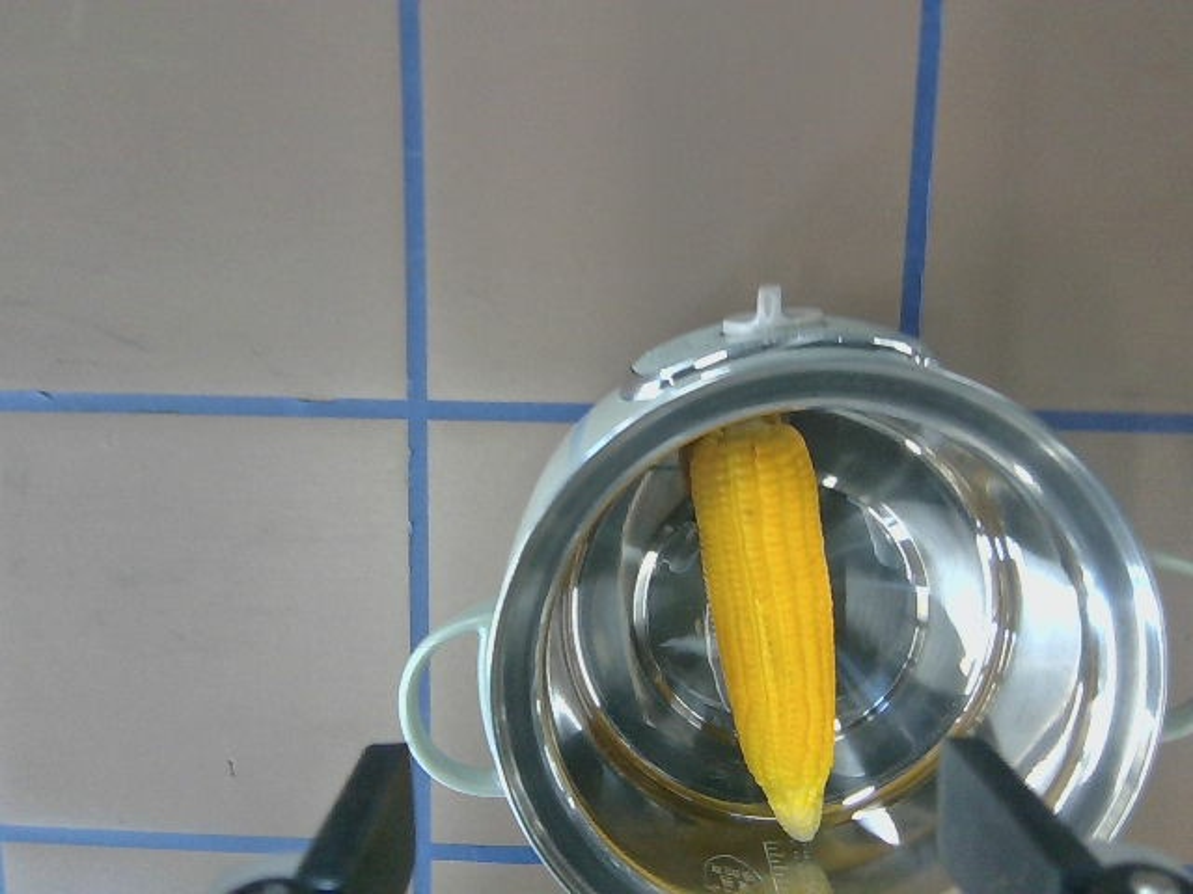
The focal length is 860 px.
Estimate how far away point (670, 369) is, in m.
0.307
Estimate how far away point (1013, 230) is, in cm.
40.3
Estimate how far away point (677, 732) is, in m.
0.392
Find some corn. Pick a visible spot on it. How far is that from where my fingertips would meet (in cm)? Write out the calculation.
Where the fingertips would meet: pixel (668, 759), depth ≈ 16.0 cm
Corn: pixel (752, 470), depth ≈ 32.9 cm
Forward = object depth - fingertip depth = 32.9 - 16.0 = 16.9 cm
Right of the fingertips ≈ 4.5 cm
Down from the fingertips ≈ -4.9 cm
Total distance = sqrt(forward^2 + right^2 + down^2) = sqrt(16.9^2 + 4.5^2 + (-4.9)^2) = 18.2 cm
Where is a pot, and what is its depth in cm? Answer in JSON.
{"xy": [1000, 619], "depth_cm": 37.0}
